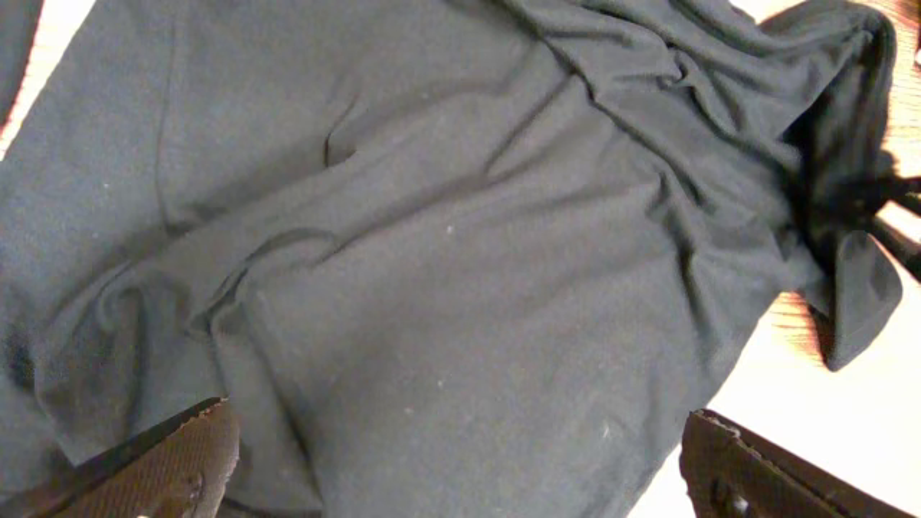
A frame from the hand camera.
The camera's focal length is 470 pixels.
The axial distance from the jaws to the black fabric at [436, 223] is 18.1 centimetres.
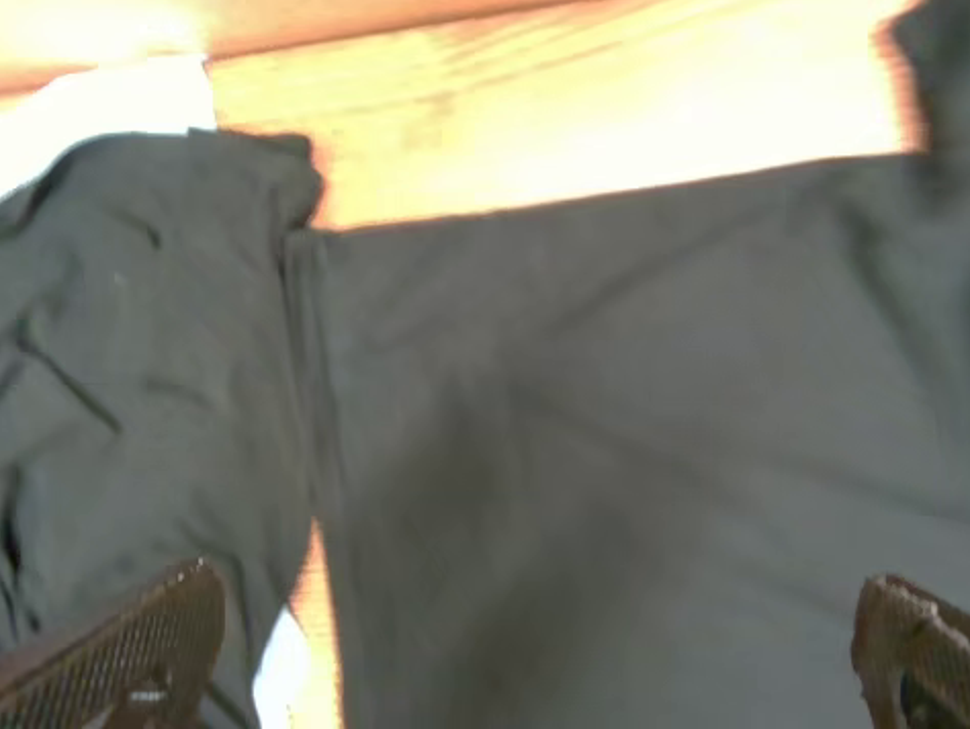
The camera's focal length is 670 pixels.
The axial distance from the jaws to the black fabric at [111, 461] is 24.0 centimetres.
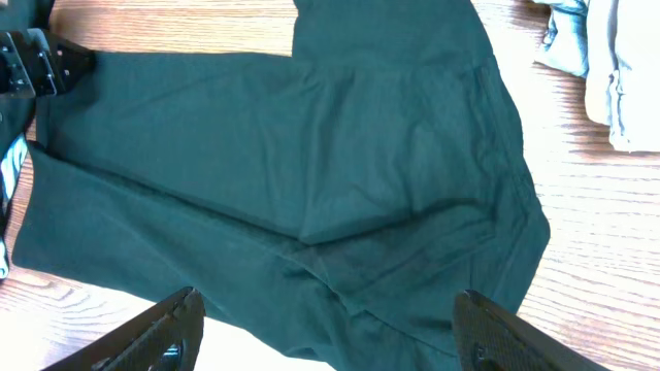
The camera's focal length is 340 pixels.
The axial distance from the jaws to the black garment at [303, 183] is 25.1 centimetres.
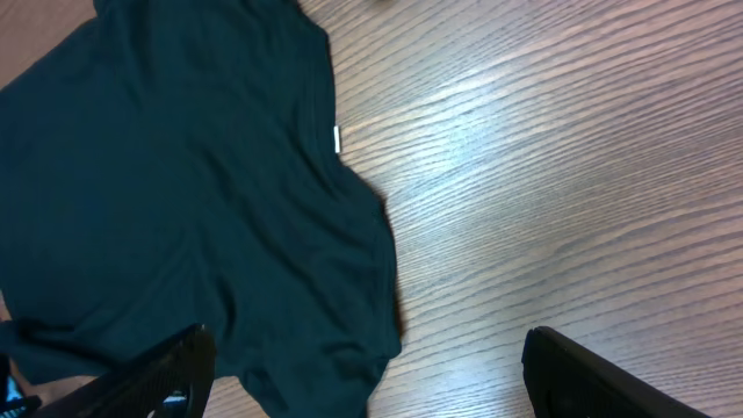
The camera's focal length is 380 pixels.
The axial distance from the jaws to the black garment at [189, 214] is 31.4 centimetres.
